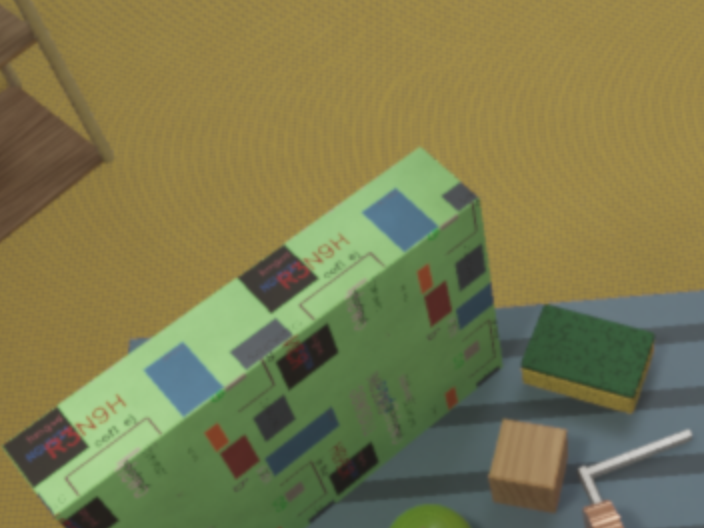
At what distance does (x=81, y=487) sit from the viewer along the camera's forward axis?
641 millimetres

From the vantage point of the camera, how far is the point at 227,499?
73.4cm

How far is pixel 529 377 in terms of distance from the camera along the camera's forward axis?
84.7 centimetres

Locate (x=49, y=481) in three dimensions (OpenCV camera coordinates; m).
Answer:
(-0.158, 0.115, 0.646)

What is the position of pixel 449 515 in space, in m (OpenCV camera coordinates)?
(0.063, 0.163, 0.761)

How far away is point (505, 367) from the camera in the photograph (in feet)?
2.86

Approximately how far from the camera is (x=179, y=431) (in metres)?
0.66

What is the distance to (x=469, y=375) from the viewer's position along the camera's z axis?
84.3cm

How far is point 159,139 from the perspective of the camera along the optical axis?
193.0 cm

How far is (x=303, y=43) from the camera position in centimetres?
200.1

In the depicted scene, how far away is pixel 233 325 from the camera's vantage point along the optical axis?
2.239 ft

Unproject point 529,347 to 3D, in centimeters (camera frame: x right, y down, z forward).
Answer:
(12.8, 6.0, 84.4)
